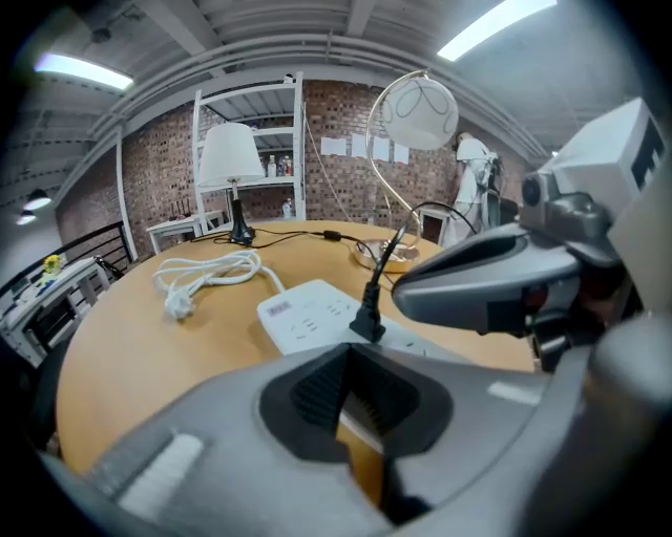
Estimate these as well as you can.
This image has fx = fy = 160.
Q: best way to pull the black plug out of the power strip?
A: grip the plug body, not the cord
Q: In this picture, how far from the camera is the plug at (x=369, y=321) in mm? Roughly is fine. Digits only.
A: 114
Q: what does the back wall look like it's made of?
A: brick
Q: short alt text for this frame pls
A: Robot grippers near a power strip on a round table
